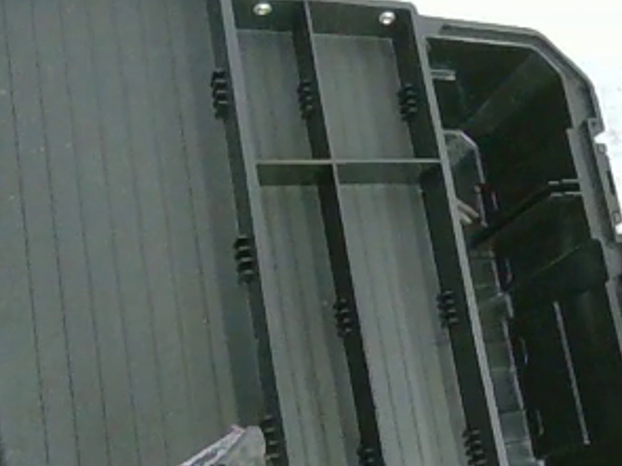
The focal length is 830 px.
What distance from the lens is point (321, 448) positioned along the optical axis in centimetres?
36.3

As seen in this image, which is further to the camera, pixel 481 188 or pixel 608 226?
pixel 481 188

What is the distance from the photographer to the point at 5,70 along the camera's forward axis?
1.099 ft

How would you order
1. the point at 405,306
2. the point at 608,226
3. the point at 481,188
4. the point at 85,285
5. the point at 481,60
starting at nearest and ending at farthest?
the point at 85,285 → the point at 405,306 → the point at 608,226 → the point at 481,60 → the point at 481,188

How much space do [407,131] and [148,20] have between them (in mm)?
141

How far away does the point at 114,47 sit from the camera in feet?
1.145

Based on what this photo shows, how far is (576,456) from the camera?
1.630ft

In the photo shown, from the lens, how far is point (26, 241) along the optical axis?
31.5 cm

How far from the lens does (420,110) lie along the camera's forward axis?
16.72 inches

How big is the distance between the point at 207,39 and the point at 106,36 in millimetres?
38

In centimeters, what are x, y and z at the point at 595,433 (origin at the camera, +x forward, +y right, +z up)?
(48.3, 17.5, -12.3)

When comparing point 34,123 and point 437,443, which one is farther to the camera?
point 437,443

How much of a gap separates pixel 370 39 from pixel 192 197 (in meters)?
0.161

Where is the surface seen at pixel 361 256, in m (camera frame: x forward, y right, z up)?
(0.402, 0.025, -0.011)

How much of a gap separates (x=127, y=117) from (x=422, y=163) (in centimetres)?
14.2

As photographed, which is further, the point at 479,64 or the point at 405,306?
the point at 479,64

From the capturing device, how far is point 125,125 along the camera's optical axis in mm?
339

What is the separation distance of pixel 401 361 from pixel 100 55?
0.593 ft

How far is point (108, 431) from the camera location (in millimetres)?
297

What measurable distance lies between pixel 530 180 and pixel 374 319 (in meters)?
0.203

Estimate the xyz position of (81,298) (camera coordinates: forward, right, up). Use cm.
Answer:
(31.1, -8.0, -2.4)

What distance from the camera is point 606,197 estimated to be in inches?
19.55

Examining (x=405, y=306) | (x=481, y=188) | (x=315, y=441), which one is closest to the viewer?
(x=315, y=441)
